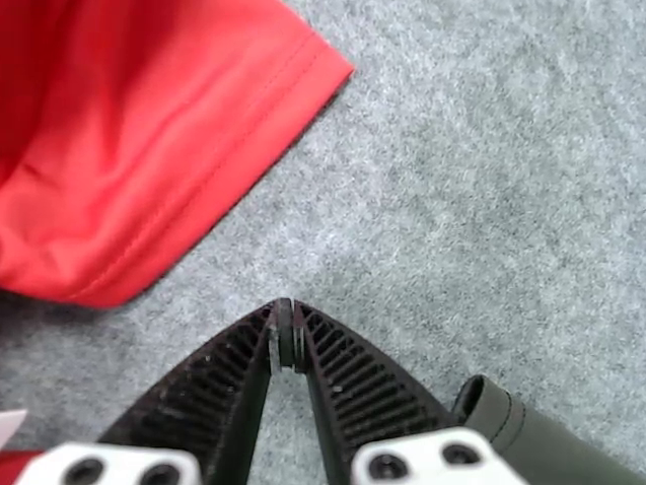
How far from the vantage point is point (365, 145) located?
0.538 feet

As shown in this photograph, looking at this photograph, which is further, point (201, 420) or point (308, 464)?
point (308, 464)

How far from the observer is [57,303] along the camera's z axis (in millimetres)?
143

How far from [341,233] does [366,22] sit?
0.076 m

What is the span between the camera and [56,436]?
0.141m

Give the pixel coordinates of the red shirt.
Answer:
(121, 132)

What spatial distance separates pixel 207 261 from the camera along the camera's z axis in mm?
152

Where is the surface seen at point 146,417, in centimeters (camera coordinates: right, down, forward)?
(-3.2, 3.2, 8.4)

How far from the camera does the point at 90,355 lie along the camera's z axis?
0.144 metres

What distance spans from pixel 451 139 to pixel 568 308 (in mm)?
81

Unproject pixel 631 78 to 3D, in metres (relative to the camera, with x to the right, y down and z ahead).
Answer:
(0.126, -0.067, 0.190)

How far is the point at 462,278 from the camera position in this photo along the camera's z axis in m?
0.172

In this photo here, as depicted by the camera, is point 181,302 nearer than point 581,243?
Yes

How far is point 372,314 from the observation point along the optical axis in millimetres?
163

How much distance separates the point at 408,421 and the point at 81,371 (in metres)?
0.109

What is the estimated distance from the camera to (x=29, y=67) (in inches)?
4.96

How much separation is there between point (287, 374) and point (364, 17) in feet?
0.420

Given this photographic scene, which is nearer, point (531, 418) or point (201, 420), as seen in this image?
point (201, 420)
